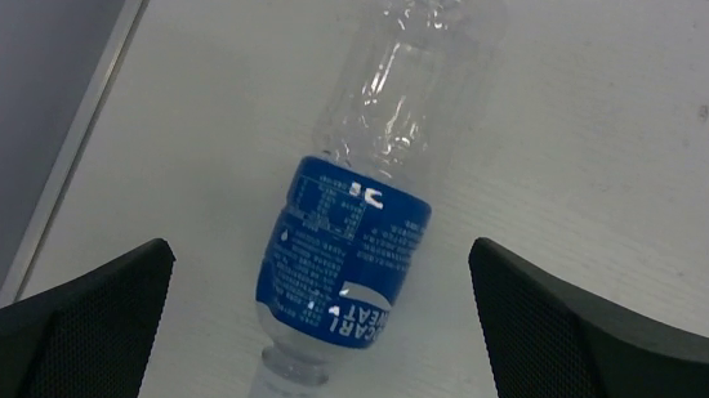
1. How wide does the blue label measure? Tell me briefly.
It measures about 58 mm.
